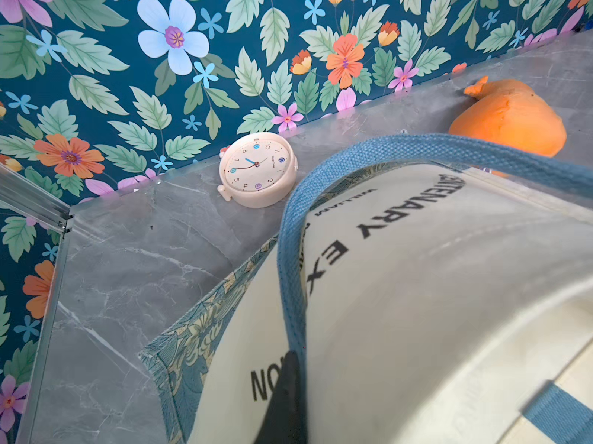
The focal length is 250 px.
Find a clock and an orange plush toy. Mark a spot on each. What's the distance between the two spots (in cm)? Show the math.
Clock: at (258, 162), depth ≈ 41.6 cm
Orange plush toy: at (511, 117), depth ≈ 30.9 cm
Gap across the image ≈ 33.9 cm
Depth gap = 41.6 − 30.9 = 10.7 cm
Distance = √(gap across the image² + depth gap²) = √(33.9² + 10.7²) = 35.5 cm
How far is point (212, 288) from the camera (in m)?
0.357
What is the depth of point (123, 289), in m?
0.379
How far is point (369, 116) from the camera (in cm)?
48.3
